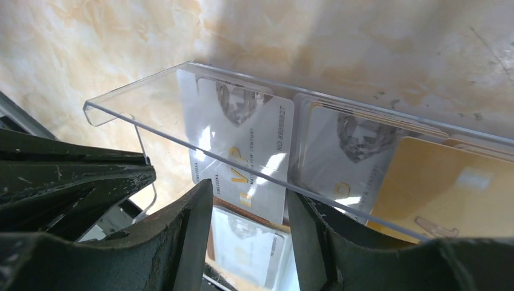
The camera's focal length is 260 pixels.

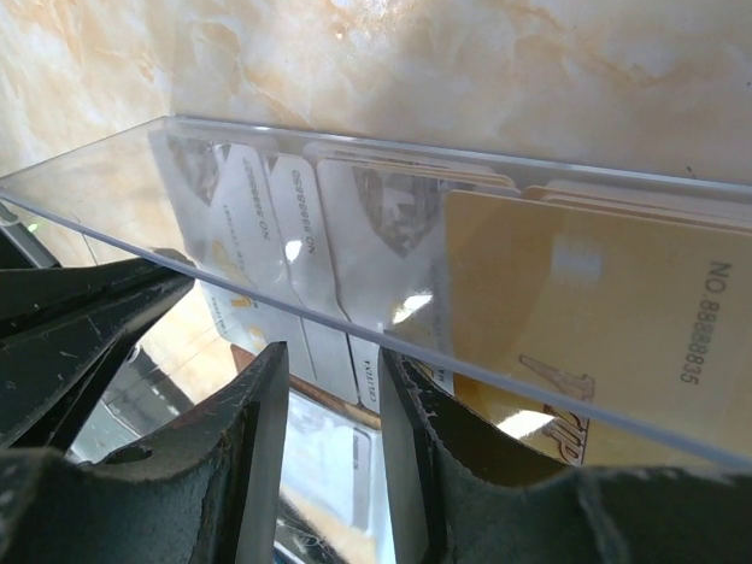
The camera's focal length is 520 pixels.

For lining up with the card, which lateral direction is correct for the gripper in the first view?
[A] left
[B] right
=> [B] right
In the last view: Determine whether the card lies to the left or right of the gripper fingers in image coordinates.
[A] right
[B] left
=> [A] right
